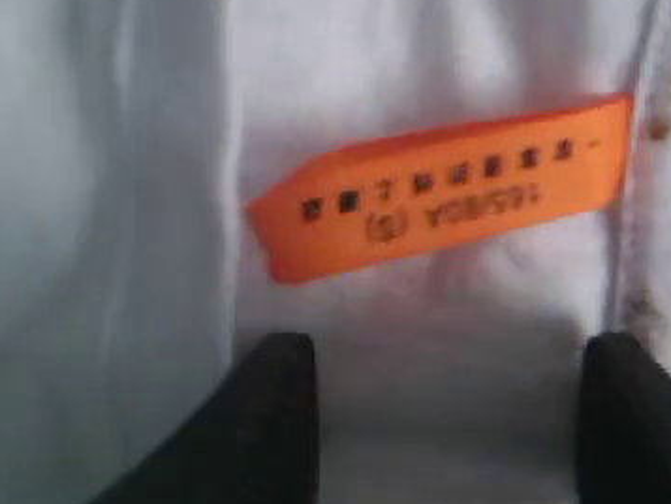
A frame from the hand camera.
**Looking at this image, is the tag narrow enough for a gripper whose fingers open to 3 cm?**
Yes.

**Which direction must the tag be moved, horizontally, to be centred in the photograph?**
Left.

